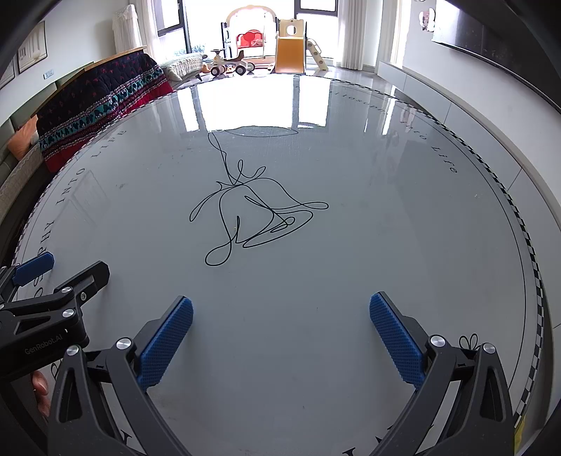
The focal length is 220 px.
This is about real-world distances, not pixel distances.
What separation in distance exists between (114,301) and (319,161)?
0.673 ft

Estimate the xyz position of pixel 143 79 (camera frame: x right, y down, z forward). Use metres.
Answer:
(-1.052, -1.202, 1.054)

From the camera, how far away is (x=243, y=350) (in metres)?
0.10

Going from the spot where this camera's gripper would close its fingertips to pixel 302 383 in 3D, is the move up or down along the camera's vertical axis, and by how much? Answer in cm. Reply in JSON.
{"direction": "down", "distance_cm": 3.6}

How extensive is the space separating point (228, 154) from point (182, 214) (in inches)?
3.30

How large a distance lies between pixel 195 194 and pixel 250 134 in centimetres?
10.5

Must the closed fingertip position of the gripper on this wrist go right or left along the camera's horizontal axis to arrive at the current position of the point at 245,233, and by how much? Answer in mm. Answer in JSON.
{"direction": "left", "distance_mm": 25}

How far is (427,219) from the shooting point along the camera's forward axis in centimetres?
15.0

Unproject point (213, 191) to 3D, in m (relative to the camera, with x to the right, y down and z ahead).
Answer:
(-0.056, -0.037, 0.168)

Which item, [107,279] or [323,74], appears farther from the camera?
[323,74]

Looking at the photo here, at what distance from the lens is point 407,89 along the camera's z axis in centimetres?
123.3

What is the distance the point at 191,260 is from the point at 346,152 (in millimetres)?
176

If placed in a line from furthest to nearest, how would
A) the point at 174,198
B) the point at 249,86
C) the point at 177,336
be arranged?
the point at 249,86
the point at 174,198
the point at 177,336

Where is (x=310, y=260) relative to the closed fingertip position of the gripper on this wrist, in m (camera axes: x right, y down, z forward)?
(0.017, -0.022, 0.001)

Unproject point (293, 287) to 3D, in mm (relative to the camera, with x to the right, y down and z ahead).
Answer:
(7, 29, 120)

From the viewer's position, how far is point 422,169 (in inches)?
7.51

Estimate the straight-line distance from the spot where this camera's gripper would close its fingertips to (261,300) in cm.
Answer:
1.8

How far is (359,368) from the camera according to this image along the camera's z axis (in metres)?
0.09

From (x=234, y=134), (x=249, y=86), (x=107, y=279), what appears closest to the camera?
(x=107, y=279)

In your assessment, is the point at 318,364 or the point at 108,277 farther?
the point at 108,277

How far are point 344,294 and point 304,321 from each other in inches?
1.10

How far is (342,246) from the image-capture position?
13.6 centimetres

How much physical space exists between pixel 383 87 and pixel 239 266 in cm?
278.4

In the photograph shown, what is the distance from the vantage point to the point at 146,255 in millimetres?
132

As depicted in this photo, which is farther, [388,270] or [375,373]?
[388,270]

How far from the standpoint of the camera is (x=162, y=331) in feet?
0.23

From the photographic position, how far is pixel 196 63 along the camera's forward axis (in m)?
1.64
